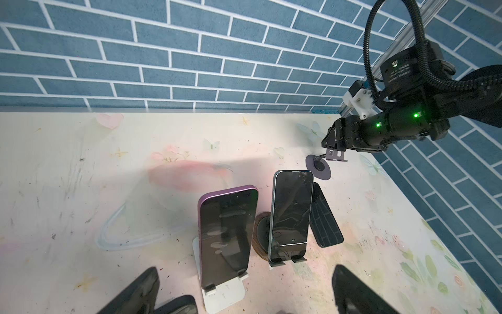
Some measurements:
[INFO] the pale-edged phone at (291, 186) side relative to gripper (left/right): right
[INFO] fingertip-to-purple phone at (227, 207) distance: 99 millimeters
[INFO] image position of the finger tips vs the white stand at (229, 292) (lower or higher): higher
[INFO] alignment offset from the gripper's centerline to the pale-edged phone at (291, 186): 73 millimeters right, 62 millimeters down
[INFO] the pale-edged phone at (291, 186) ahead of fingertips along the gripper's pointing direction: 172 millimeters
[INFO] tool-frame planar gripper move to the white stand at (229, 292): 26 millimeters left, 205 millimeters down
